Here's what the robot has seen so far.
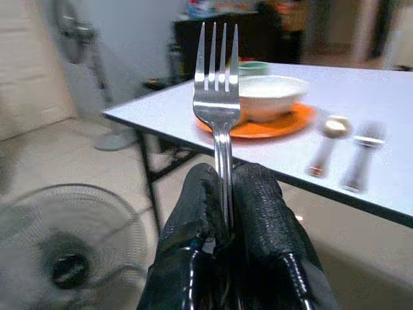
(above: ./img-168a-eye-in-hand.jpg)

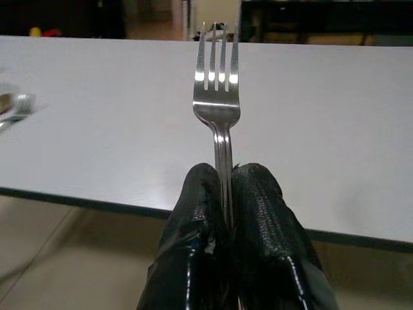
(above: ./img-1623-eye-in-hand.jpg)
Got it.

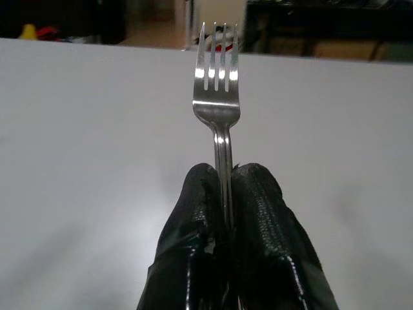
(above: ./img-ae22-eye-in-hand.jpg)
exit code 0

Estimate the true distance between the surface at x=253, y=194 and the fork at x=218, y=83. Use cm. 7.3 centimetres
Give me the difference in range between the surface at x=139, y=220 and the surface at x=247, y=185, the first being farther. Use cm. 15.2 centimetres
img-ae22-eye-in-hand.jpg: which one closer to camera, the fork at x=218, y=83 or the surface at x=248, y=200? the surface at x=248, y=200
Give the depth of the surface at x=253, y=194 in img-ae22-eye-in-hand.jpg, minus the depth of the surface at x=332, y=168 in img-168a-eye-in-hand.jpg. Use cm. -27.8 centimetres
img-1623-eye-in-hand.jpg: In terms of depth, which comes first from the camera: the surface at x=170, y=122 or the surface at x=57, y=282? the surface at x=170, y=122
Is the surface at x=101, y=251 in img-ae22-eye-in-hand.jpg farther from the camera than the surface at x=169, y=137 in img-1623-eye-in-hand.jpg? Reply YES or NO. NO
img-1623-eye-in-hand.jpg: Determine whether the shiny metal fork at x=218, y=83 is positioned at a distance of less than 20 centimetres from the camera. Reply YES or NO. YES
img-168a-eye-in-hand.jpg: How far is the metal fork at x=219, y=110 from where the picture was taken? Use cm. 12.3 centimetres
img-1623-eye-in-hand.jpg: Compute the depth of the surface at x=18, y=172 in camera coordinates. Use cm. 28.4 centimetres
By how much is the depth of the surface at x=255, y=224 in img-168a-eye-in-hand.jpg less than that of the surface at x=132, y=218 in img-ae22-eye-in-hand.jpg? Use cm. 17.0 centimetres
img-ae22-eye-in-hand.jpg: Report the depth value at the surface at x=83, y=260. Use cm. 19.9 centimetres
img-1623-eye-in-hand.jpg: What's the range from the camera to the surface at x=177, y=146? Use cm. 31.7 centimetres
